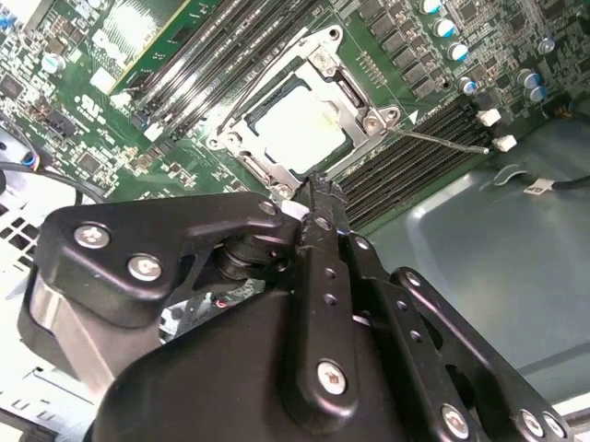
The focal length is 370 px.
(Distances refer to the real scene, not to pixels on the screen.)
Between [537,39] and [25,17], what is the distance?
26.6 cm

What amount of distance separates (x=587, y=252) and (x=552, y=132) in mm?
86

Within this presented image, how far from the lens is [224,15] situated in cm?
18.5

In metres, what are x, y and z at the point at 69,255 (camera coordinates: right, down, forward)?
(-0.039, 0.006, 0.063)

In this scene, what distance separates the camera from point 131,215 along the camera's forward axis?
0.262ft

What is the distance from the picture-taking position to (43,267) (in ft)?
0.218

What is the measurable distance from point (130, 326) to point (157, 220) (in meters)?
0.025

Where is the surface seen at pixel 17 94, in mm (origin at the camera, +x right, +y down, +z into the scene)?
(-164, -74, 215)

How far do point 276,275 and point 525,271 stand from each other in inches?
4.98

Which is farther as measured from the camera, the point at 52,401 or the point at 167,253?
the point at 52,401

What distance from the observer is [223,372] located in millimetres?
62

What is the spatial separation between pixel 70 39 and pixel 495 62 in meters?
0.232

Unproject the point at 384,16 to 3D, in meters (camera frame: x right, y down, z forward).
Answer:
(0.046, -0.101, 0.180)

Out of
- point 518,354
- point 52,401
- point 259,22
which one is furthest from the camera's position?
point 52,401

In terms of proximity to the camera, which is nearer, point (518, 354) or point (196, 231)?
point (196, 231)

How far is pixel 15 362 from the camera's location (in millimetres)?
223

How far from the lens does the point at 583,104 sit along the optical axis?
0.665ft

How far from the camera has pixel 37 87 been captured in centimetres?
21.2

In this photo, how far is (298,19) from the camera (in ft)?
0.611

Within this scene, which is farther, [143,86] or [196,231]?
[143,86]

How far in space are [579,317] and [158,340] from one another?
0.503 ft

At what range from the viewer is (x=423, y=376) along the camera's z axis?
7.1cm

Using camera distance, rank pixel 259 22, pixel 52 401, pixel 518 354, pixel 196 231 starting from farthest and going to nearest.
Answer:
pixel 52 401
pixel 259 22
pixel 518 354
pixel 196 231
